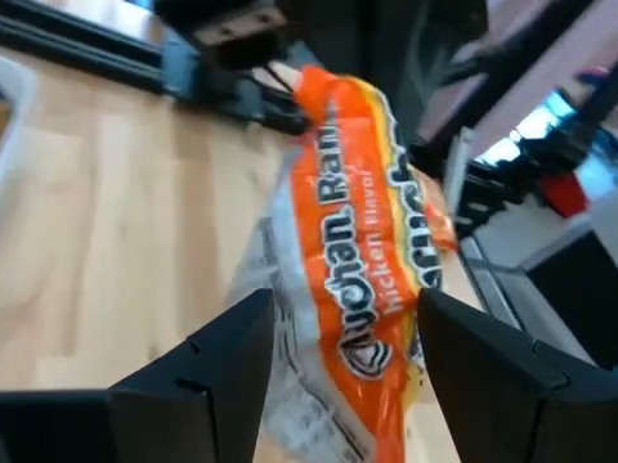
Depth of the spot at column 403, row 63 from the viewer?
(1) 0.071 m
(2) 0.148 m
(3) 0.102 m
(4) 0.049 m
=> 2
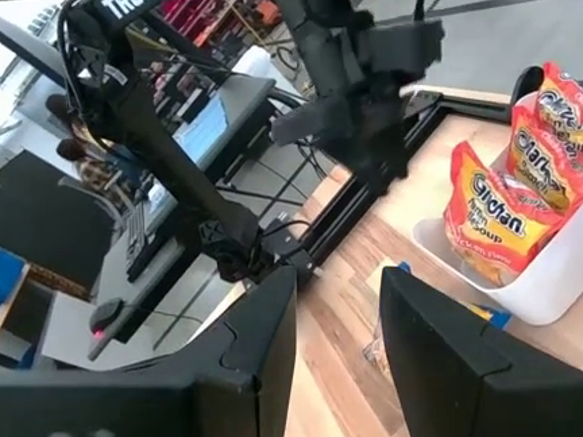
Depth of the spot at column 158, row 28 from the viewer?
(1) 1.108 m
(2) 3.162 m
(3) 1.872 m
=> 1
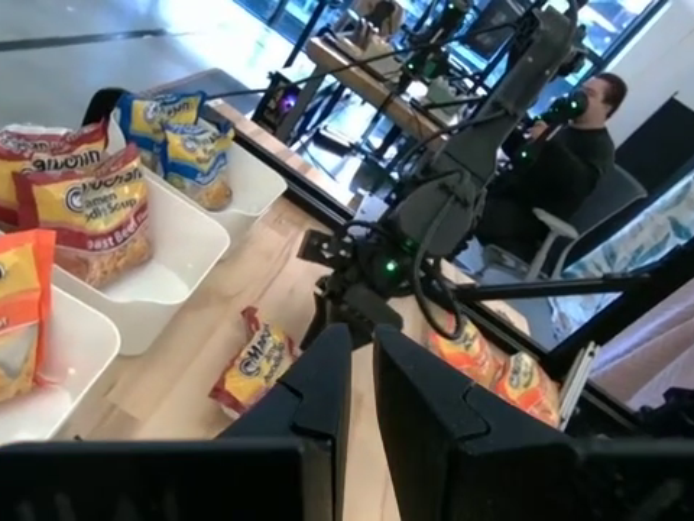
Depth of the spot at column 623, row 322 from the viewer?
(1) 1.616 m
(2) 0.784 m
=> 2
